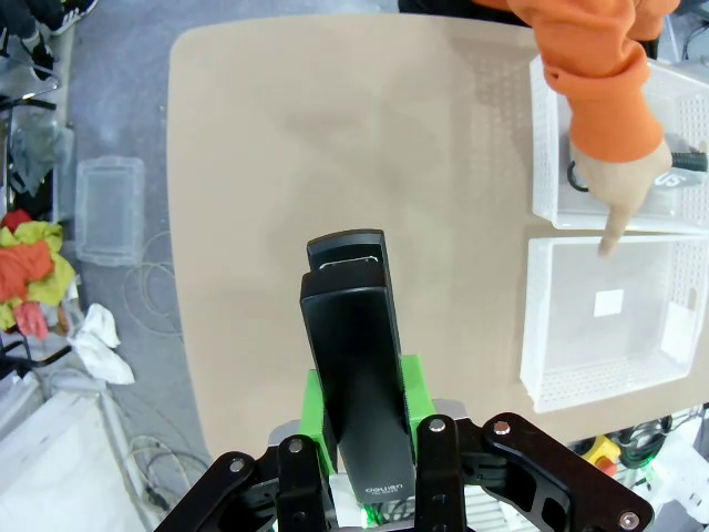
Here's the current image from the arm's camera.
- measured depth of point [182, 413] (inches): 57.5
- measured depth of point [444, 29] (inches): 16.1
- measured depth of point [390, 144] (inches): 17.2
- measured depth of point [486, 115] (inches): 17.0
